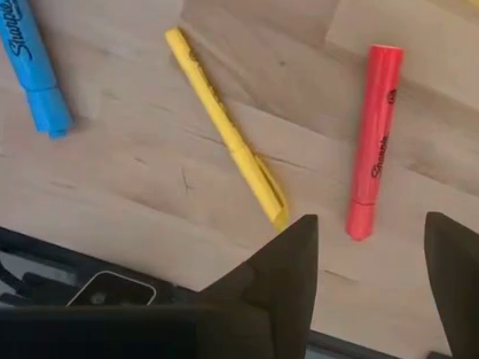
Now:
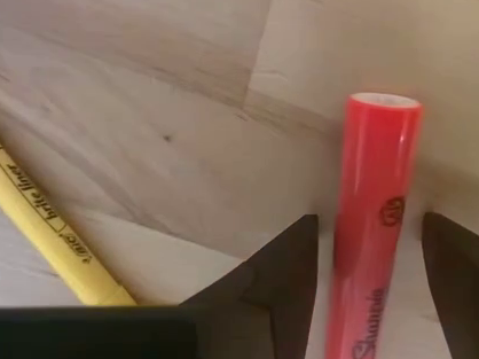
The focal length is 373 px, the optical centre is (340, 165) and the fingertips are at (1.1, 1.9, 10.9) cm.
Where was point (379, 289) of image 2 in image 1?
[385, 137]
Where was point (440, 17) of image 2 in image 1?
[414, 11]
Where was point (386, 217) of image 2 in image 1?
[389, 99]
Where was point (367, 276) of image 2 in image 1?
[379, 129]
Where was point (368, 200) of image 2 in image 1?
[382, 91]
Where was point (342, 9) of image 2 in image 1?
[370, 5]
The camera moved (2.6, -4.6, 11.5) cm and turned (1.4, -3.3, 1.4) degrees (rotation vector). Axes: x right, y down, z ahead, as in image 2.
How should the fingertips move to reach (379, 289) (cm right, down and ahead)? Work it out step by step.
Match in image 1: (385, 137)
Lens distortion: small
With the camera's turn undone = (385, 137) rotated by (-1.4, 3.3, -1.4) degrees = (406, 145)
Disparity in y = 145 - 289 = -144 px
Pixels from centre = 145 - 165 = -20 px
Depth = (focal length * move down - pixels from centre * move ahead) / disparity = (373 * (-4.6) - (-20) * 11.5) / (-144) = (-1715.8 - (-230)) / (-144) = -1485.8 / (-144) = 10.3 cm
Right of the camera = (x - centre x) * depth / focal length = (379 - 340) * 10.3 / 373 = 1.1 cm
Down from the camera = (y - centre y) * depth / focal length = (289 - 165) * 10.3 / 373 = 3.4 cm
Offset = (right, down, depth) - fingertips = (1.1, 3.4, 10.3) - (1.1, 1.9, 10.9) = (0.0, 1.5, -0.6) cm
Between the fingers? maybe
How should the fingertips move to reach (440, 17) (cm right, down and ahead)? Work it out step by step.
Match in image 1: (414, 11)
Lens distortion: small
With the camera's turn undone = (414, 11) rotated by (-1.4, 3.3, -1.4) degrees = (432, 18)
Disparity in x = 432 - 440 = -8 px, too small to triangulate
Estimated depth ~ 9.2 cm
Right of the camera = (x - centre x) * depth / focal length = (440 - 340) * 9.2 / 373 = 2.5 cm
Down from the camera = (y - centre y) * depth / focal length = (17 - 165) * 9.2 / 373 = -3.7 cm
Offset = (right, down, depth) - fingertips = (2.5, -3.7, 9.2) - (1.1, 1.9, 10.9) = (1.4, -5.6, -1.7) cm
Between the fingers? no
